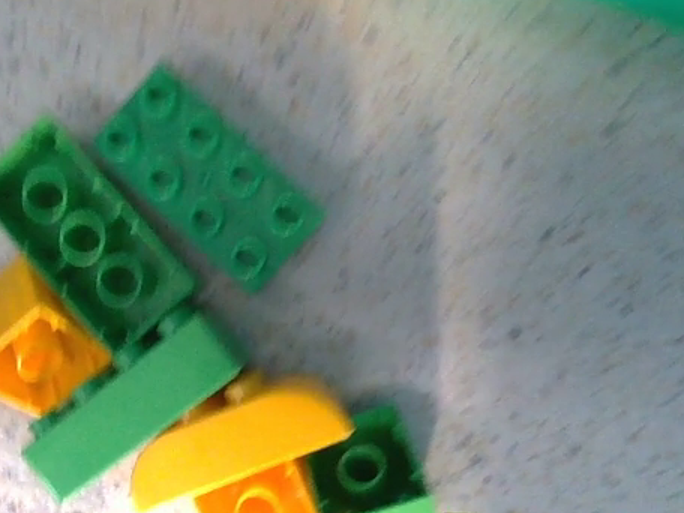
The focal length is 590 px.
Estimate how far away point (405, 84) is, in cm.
17.8
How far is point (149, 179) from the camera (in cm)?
16.2
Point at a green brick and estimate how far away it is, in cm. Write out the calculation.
Position in the image: (117, 414)
Edges: (43, 476), (217, 333)
Apparent span = sqrt((217 - 43)**2 + (476 - 333)**2) = 225 px
True span ~ 6.3 cm
Distance from the camera = focal length * true span / apparent span = 590 * 6.3 / 225 = 16.5 cm
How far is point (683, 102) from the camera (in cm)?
17.5
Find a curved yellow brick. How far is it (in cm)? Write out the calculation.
Position in the image: (294, 416)
Edges: (131, 482), (334, 401)
Apparent span = sqrt((334 - 131)**2 + (482 - 401)**2) = 219 px
True span ~ 6.0 cm
Distance from the camera = focal length * true span / apparent span = 590 * 6.0 / 219 = 16.2 cm
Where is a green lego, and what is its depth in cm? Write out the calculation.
Position in the image: (167, 146)
Edges: (123, 106), (288, 256)
Apparent span = sqrt((288 - 123)**2 + (256 - 106)**2) = 223 px
True span ~ 6.2 cm
Distance from the camera = focal length * true span / apparent span = 590 * 6.2 / 223 = 16.4 cm
